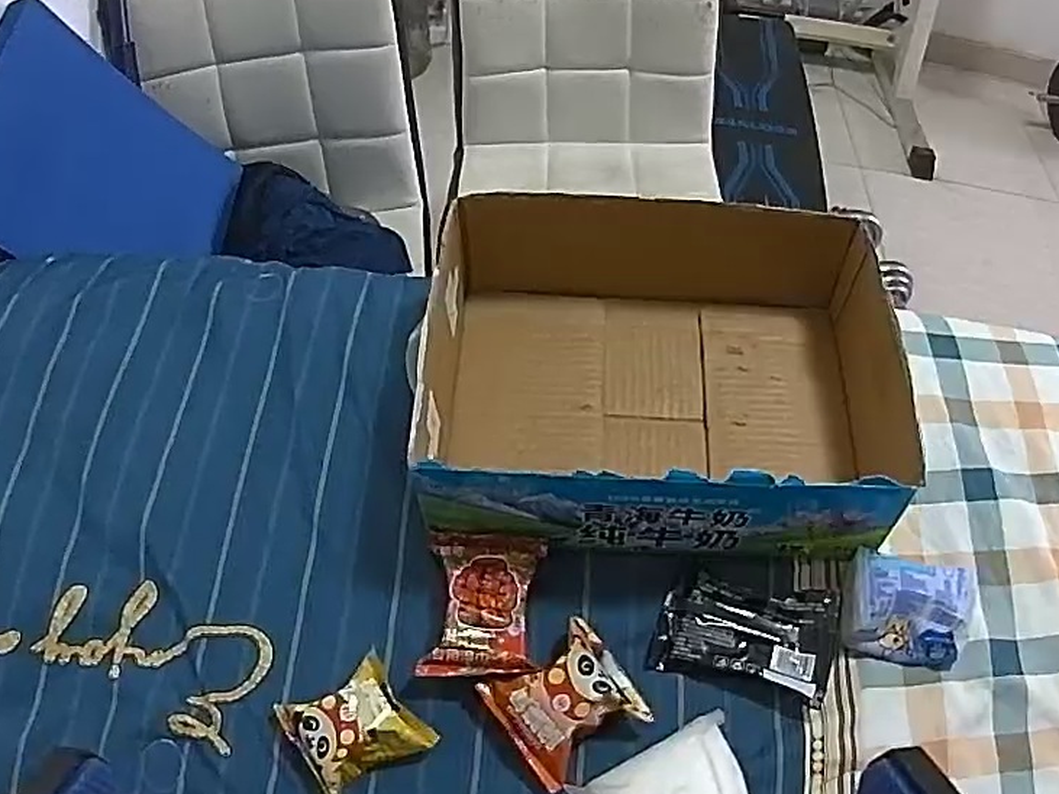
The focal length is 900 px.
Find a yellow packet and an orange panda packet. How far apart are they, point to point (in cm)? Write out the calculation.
Yellow packet: at (352, 730), depth ≈ 48.1 cm
Orange panda packet: at (570, 697), depth ≈ 48.5 cm
Offset across the image ≈ 12.2 cm
Depth offset = 48.5 − 48.1 = 0.4 cm
Total distance = √(offset across the image² + depth offset²) = √(12.2² + 0.4²) = 12.2 cm
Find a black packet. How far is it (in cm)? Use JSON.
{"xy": [748, 636], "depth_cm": 52.3}
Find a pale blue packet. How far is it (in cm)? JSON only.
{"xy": [914, 607], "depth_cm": 51.1}
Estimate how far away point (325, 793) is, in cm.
48.3
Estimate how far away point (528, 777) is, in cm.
49.8
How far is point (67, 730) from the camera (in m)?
0.514
